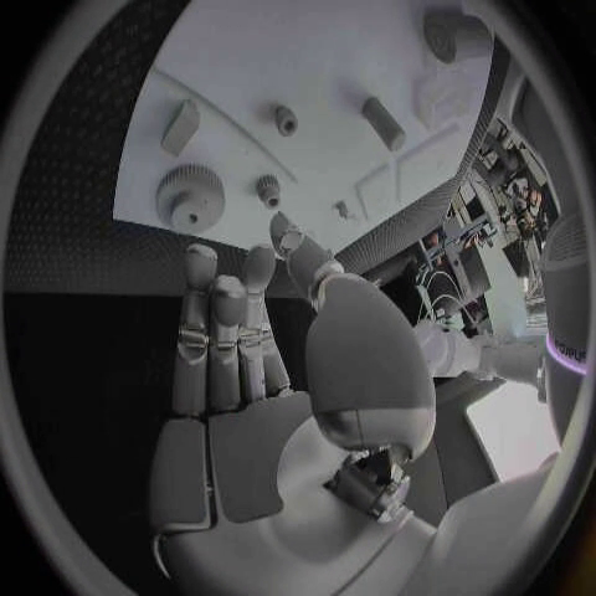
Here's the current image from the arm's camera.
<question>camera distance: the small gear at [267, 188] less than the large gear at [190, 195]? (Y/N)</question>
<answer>N</answer>
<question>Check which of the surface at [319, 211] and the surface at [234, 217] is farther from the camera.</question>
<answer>the surface at [319, 211]</answer>
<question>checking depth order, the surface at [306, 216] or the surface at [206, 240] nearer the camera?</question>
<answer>the surface at [206, 240]</answer>
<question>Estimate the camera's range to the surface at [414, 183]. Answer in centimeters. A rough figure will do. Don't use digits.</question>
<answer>twenty-two centimetres</answer>
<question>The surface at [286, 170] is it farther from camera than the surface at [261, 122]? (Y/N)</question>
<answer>Y</answer>
